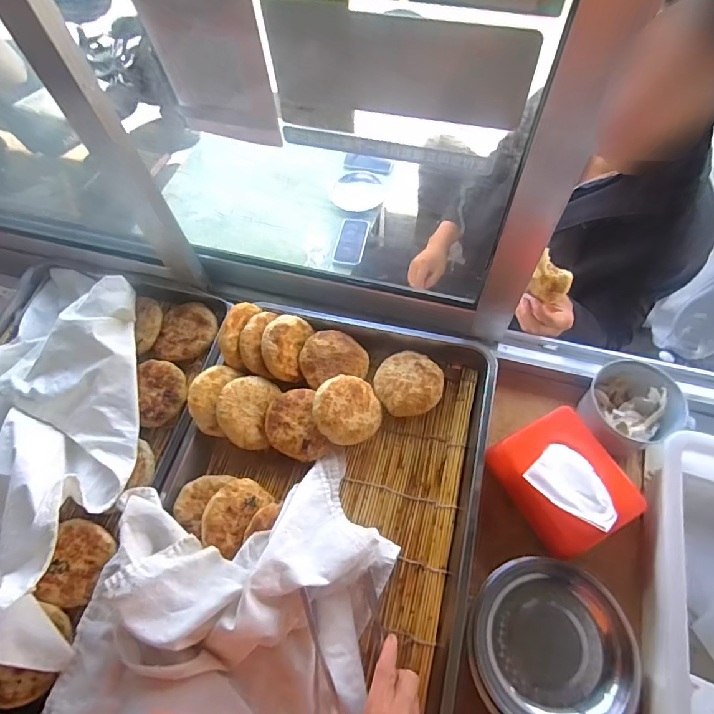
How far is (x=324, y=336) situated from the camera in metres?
0.66

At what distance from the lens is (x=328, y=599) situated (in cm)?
53.4

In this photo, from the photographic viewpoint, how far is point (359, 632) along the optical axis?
1.709ft

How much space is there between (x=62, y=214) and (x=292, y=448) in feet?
4.86

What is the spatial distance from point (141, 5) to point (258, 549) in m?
0.54

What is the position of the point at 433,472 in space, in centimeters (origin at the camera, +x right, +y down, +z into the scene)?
(10.0, 15.0, 60.4)

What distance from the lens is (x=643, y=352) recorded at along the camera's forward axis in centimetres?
157.5

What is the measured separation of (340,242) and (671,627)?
101.6 centimetres

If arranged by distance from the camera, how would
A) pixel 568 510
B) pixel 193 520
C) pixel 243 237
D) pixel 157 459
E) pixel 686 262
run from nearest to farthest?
pixel 568 510
pixel 193 520
pixel 157 459
pixel 686 262
pixel 243 237

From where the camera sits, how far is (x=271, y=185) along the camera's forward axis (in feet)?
4.50

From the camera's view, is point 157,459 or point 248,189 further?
point 248,189

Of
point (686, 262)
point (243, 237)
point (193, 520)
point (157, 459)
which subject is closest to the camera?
point (193, 520)

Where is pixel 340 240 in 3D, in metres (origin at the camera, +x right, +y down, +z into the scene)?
(-0.043, -0.309, 1.218)

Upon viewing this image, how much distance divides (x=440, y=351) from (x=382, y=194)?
2.593 feet

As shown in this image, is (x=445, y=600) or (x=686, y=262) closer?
(x=445, y=600)

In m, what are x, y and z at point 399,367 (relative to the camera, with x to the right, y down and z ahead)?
(0.059, 0.015, 0.638)

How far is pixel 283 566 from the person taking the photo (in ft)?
1.66

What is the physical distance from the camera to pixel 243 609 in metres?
0.48

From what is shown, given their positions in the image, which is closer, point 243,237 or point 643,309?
point 643,309

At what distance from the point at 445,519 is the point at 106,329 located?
0.53 metres

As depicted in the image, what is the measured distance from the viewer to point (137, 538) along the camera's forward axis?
0.53m

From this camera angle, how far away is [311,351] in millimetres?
645

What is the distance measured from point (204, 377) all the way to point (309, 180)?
941mm
